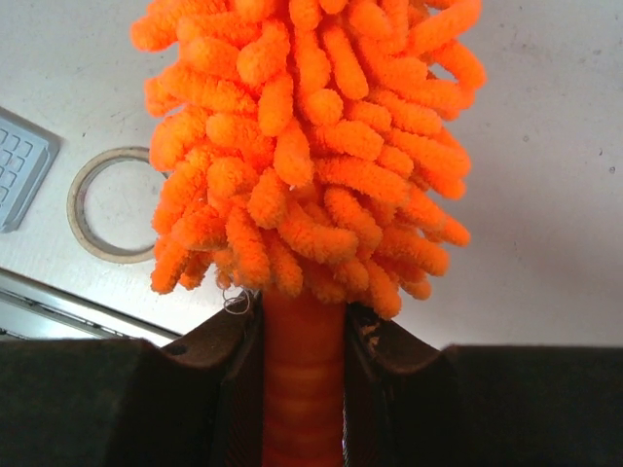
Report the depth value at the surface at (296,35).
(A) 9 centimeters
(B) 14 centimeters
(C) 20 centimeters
A
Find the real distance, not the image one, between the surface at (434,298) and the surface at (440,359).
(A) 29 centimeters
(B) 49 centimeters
A
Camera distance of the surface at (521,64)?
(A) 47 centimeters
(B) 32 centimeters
B
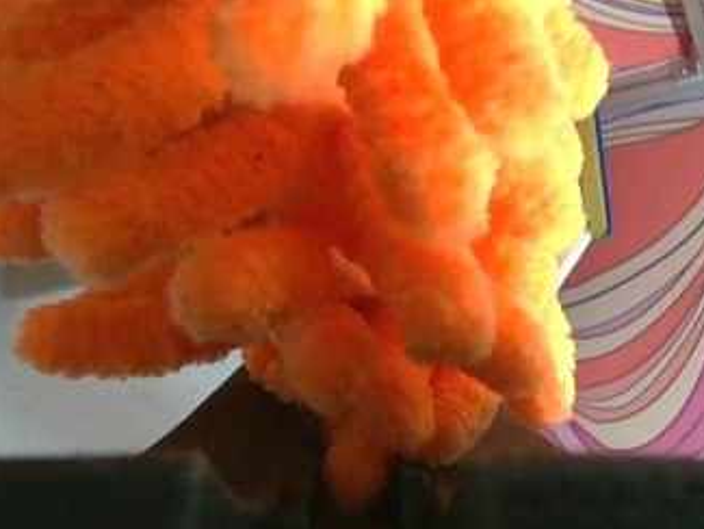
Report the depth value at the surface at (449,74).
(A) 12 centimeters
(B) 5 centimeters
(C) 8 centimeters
C
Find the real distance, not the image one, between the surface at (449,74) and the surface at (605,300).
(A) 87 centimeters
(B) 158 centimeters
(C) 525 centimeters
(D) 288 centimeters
A
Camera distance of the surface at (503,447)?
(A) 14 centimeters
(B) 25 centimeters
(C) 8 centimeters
C
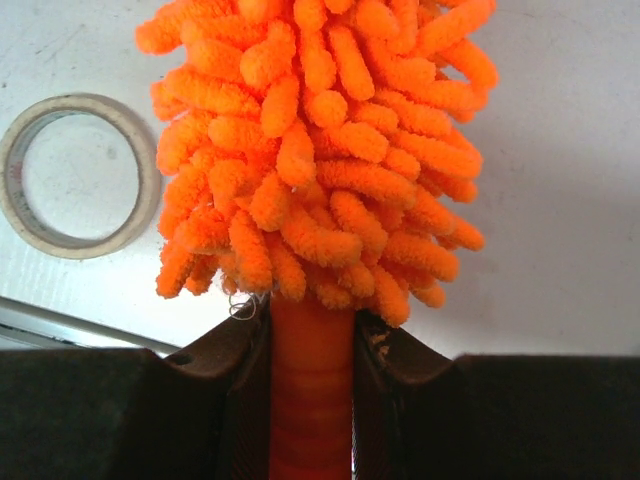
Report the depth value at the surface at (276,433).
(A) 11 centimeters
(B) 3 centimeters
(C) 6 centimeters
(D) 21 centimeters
A
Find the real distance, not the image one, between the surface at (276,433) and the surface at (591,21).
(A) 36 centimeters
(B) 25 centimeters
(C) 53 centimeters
B
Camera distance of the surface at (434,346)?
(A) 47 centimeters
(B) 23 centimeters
B
